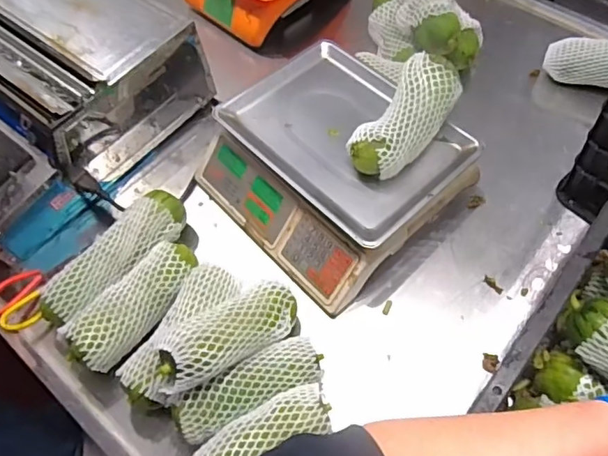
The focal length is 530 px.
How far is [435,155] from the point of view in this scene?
757 millimetres

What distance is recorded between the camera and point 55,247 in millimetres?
860

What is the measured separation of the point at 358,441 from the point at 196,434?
0.34 m

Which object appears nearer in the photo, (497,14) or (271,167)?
(271,167)

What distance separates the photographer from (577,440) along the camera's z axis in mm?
326

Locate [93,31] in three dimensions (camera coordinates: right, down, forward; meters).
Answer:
(-0.325, -0.304, 0.845)

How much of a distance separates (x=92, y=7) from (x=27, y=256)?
0.40 m

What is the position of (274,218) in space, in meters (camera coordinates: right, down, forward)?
(-0.043, -0.014, 0.783)

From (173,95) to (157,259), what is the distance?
295 mm

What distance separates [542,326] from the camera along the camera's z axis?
1.375ft

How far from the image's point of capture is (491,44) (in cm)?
113.2

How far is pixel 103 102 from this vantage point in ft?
2.61

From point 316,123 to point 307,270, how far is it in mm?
227

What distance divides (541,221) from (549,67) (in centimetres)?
30.6

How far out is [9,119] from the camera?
830 mm

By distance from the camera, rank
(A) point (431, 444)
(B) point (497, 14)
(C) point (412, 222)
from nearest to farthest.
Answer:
(A) point (431, 444) → (C) point (412, 222) → (B) point (497, 14)

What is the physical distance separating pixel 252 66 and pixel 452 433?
0.88 metres

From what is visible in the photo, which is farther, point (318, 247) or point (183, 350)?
point (318, 247)

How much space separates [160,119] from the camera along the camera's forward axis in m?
0.90

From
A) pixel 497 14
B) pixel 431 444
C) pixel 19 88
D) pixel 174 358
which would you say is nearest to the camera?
pixel 431 444

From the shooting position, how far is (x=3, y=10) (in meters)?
0.88

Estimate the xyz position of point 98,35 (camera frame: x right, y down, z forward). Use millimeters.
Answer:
(-314, -297, 839)

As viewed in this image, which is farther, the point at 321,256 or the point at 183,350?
the point at 321,256
